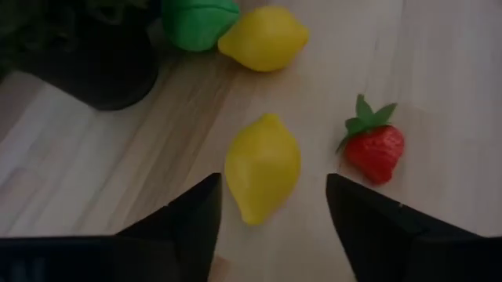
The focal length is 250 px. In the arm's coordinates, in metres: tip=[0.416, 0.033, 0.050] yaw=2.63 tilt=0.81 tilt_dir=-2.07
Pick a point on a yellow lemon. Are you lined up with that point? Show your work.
Yellow lemon: pixel (263, 166)
Spot straight below the gripper: (272, 205)
Error right in the picture ≈ -0.005 m
Error up in the picture ≈ 0.017 m
Picture right, in the arm's axes = (cos(yaw), sin(yaw)) = (cos(2.63), sin(2.63)) = (-0.872, 0.490)
Picture up, in the arm's axes = (-sin(yaw), cos(yaw)) = (-0.490, -0.872)
Move = error right * picture right + error up * picture up = -0.005 * (-0.872, 0.490) + 0.017 * (-0.490, -0.872) = (-0.004, -0.017) m
Target = tip + move = (0.416, 0.033) + (-0.004, -0.017) = (0.412, 0.016) m
Distance to move = sqrt((-0.004)^2 + (-0.017)^2) = 0.017 m
Lined up (within 0.02 m)? 0.017 < 0.02, so yes
